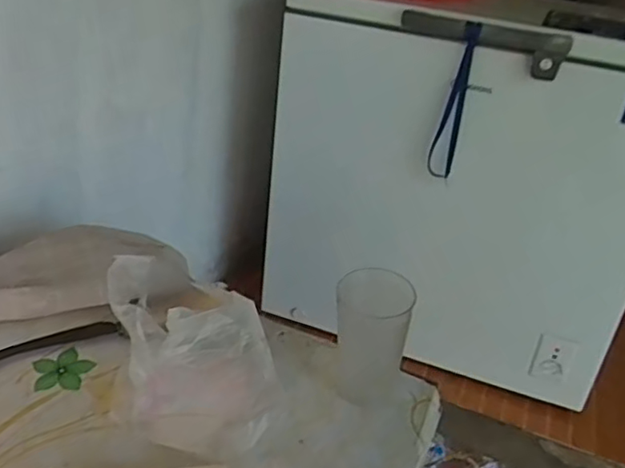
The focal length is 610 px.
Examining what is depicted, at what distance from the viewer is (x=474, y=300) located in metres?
1.407

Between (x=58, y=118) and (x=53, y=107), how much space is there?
0.020 meters

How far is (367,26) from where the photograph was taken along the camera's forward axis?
3.827 ft

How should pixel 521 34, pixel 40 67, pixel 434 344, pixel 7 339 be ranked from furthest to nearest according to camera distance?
pixel 434 344 → pixel 521 34 → pixel 40 67 → pixel 7 339

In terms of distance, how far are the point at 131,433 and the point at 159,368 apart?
2.53 inches

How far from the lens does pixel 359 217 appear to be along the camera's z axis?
1399mm

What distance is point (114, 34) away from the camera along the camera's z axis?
3.430 feet

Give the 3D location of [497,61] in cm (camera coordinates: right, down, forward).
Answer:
(36.4, -33.9, 119.4)

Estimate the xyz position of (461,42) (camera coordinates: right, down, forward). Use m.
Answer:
(0.264, -0.338, 1.077)

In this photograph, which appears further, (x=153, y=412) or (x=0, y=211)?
(x=0, y=211)

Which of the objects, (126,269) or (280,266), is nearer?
(126,269)

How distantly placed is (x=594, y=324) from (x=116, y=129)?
41.03 inches

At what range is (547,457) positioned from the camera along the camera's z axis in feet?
4.387

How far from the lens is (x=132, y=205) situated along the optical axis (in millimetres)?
1204

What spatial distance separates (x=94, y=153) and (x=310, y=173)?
488 millimetres

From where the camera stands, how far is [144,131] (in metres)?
1.184

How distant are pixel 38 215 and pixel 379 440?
2.277 ft

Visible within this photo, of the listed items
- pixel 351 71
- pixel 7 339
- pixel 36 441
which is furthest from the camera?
pixel 351 71

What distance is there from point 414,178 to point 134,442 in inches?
33.91

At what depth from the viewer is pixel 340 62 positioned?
1.229 meters

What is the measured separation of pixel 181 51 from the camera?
47.83 inches

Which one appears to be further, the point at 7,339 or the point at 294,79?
the point at 294,79

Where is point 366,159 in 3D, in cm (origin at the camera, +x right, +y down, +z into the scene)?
(11.7, -16.1, 131.2)
